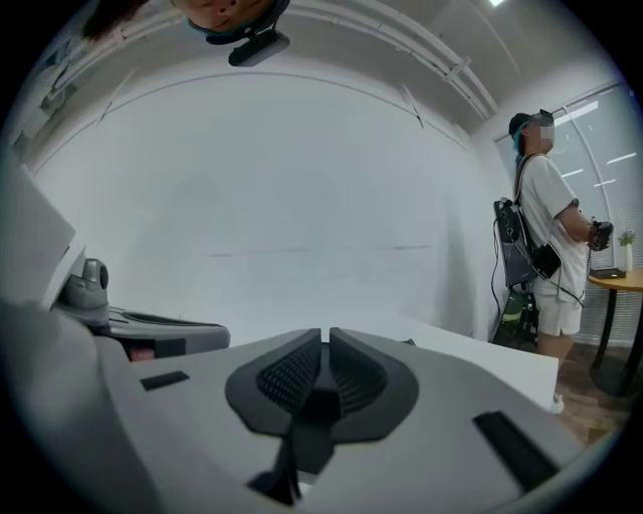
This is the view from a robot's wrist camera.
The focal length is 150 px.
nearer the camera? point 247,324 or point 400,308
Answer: Going with point 247,324.
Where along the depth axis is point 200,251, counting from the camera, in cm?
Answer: I'd say 41.3 centimetres.
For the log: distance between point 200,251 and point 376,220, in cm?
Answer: Somewhere around 66.8 centimetres.
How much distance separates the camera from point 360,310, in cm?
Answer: About 56.5 centimetres.
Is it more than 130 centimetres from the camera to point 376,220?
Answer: No.
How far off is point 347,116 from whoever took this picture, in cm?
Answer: It's 62.8 centimetres away.
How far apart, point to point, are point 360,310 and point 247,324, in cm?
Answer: Estimated: 41.0 centimetres.
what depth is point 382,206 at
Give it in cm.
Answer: The depth is 63.3 centimetres.
